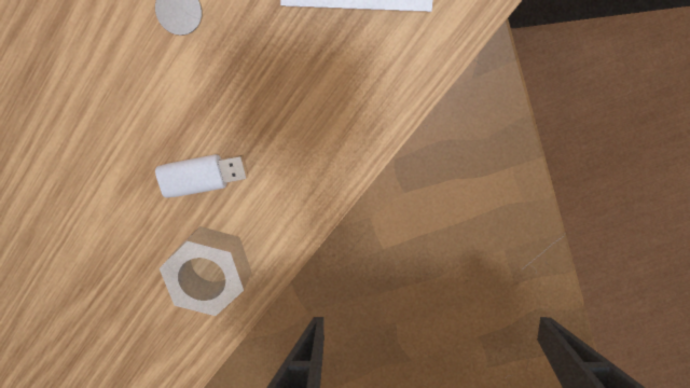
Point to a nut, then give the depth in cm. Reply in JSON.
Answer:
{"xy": [199, 288], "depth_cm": 24.9}

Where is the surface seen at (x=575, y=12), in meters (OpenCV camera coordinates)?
(0.359, -0.284, 0.712)

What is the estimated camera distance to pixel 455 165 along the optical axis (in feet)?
0.777

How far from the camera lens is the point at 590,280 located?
124.6 cm

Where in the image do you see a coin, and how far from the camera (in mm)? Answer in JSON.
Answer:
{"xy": [179, 15], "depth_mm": 214}

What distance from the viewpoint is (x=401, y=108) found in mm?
228

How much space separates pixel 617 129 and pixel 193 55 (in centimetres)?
117.0

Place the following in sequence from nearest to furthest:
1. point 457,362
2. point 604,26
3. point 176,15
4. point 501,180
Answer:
point 176,15
point 501,180
point 457,362
point 604,26

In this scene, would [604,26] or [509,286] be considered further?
[604,26]

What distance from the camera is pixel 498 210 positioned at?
24.4 cm

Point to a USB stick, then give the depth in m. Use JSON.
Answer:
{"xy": [199, 175], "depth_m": 0.229}

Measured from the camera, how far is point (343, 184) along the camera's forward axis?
0.240 meters

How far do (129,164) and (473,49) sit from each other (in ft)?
0.602

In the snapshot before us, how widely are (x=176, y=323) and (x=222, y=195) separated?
0.282 feet

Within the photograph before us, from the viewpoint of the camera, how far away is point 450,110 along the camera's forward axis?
22.8 centimetres

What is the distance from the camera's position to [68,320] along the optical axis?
10.52 inches

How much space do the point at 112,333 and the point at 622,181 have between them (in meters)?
1.233

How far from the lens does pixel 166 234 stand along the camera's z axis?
25.0 centimetres

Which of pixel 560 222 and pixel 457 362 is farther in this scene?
pixel 457 362

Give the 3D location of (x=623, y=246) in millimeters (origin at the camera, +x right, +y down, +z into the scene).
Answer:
(742, 139, 1214)
